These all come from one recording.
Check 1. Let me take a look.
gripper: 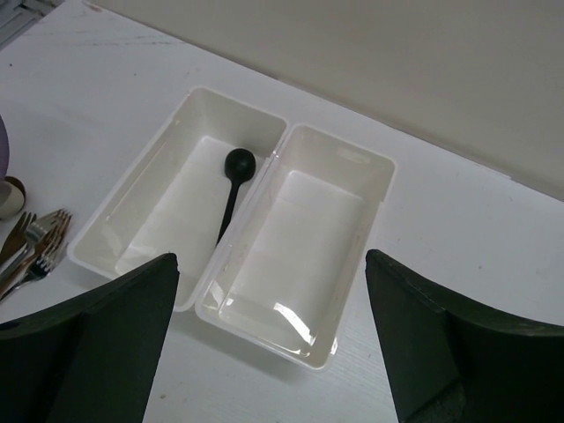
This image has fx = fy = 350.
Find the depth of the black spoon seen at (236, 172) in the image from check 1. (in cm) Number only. 48.4
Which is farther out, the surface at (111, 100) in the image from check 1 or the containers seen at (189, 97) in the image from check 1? surface at (111, 100) in the image from check 1
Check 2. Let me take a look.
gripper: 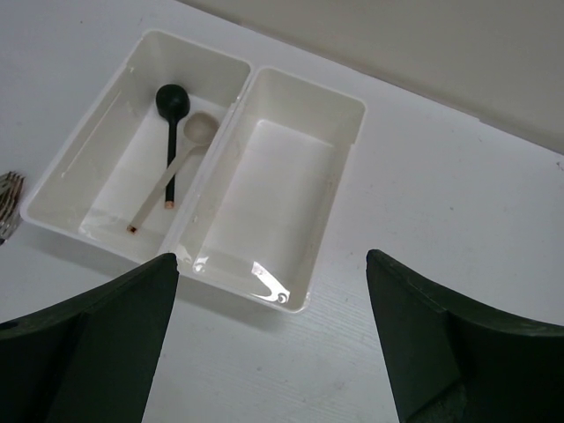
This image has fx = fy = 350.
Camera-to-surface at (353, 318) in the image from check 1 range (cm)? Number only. 43.3
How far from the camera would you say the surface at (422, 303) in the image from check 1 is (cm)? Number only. 8.8
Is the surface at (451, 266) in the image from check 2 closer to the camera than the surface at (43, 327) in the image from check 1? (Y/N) N
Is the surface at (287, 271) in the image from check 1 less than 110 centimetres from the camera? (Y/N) Y
